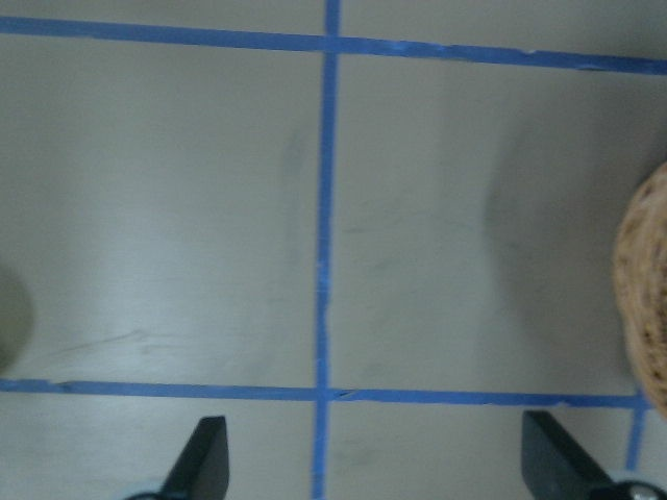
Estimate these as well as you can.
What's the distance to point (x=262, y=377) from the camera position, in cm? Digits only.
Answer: 34.3
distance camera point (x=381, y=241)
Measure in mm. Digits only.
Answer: 329
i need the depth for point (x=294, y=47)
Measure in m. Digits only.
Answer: 0.304
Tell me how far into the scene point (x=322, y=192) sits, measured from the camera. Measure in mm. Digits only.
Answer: 321
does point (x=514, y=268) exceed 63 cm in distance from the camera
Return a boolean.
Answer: False
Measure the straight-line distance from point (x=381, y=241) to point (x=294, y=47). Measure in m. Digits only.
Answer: 0.136
